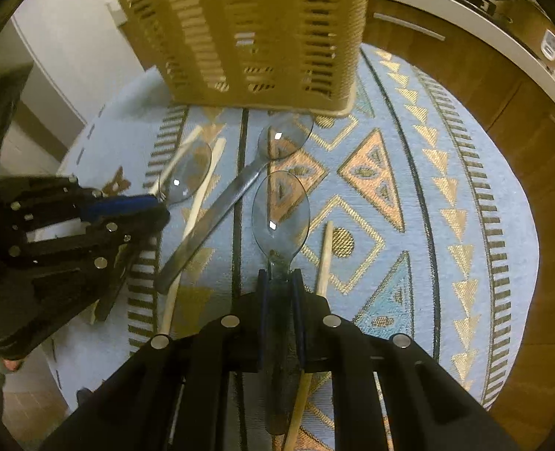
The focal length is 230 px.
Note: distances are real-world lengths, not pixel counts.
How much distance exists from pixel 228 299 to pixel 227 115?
15.3cm

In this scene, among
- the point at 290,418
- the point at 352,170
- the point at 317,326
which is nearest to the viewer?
the point at 317,326

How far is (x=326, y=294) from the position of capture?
0.428ft

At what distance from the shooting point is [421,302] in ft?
0.40

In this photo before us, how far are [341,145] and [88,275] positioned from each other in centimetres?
18.1

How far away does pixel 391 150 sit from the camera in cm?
15.6

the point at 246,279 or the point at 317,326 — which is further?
the point at 246,279

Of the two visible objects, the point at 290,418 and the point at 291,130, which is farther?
the point at 291,130

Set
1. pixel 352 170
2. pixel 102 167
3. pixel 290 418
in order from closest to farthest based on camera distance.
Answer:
pixel 290 418 < pixel 352 170 < pixel 102 167

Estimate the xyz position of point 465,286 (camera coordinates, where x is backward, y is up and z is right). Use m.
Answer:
(-0.118, -0.045, 0.136)

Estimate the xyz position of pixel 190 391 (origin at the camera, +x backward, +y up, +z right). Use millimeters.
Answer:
(-49, -48, -25)

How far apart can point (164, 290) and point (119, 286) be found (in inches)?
1.81

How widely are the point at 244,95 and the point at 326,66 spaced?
7.6 cm

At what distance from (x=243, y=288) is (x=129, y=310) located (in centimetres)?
9.5

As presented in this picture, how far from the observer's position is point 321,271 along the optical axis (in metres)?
0.14

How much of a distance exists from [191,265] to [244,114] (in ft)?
0.43

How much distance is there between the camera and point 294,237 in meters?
0.14

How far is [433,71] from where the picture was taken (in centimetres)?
30.4

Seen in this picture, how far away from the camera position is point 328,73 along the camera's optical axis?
13.3 centimetres

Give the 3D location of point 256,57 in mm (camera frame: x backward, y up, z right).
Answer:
(-129, 120, -16)

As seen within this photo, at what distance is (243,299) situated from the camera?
0.320 ft

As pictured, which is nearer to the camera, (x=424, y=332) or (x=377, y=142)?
(x=424, y=332)

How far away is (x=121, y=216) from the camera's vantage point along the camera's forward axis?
113 millimetres
